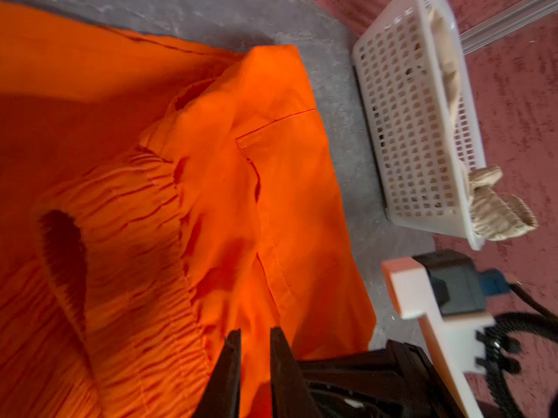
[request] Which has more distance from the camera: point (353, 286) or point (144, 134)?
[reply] point (353, 286)
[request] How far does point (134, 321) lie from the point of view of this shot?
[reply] 96mm
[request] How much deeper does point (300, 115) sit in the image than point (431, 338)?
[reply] 60mm
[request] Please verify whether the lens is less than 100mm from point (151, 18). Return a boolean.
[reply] false
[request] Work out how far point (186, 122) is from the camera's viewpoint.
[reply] 118mm
